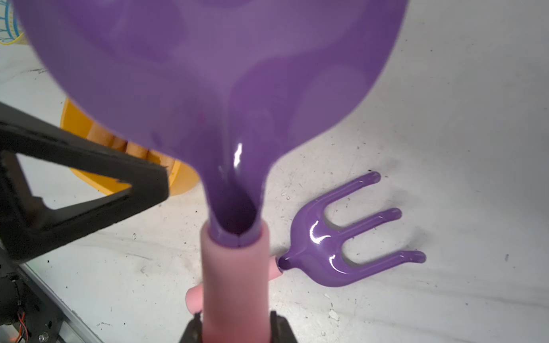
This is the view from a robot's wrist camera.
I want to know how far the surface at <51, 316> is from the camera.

32.2 cm.

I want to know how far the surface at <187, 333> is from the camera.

7.9 cm.

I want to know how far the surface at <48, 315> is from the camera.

32.4 cm.

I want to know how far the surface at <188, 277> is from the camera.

27.8 cm.

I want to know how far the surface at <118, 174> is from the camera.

10.5 cm.

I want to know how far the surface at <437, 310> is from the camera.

21.9 cm.

